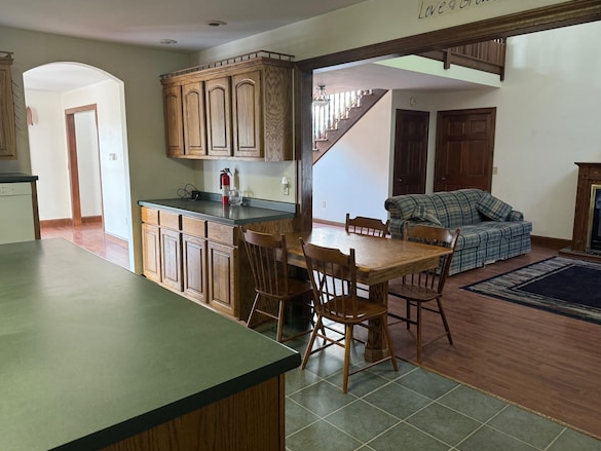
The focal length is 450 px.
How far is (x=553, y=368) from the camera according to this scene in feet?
9.67

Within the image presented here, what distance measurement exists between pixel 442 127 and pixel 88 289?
760cm

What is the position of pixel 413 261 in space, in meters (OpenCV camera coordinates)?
(0.68, 0.22, 2.71)

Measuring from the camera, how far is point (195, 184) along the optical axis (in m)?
5.18

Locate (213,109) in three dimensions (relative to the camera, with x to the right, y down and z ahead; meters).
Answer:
(-0.80, -1.06, 4.09)

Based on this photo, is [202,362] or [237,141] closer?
[202,362]

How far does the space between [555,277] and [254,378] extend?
16.3 feet

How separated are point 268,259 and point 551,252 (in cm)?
495

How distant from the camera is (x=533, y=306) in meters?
4.08

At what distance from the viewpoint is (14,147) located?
3798 mm

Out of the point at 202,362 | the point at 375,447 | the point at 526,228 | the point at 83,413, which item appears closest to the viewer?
the point at 83,413

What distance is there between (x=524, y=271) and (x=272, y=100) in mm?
3638

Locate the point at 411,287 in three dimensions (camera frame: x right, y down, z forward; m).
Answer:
(0.82, 0.45, 3.31)

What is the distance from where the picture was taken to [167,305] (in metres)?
1.39

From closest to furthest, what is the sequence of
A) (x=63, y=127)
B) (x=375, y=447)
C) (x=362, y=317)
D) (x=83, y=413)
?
(x=83, y=413) < (x=375, y=447) < (x=362, y=317) < (x=63, y=127)

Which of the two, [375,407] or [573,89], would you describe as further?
[573,89]

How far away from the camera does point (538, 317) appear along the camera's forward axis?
3813 millimetres

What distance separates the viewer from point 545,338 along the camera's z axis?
11.2 ft

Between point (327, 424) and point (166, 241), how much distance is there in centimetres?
258

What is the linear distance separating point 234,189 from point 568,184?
4997 mm

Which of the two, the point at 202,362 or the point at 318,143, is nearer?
the point at 202,362

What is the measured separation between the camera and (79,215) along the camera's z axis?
26.7 ft

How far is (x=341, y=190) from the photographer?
830 centimetres
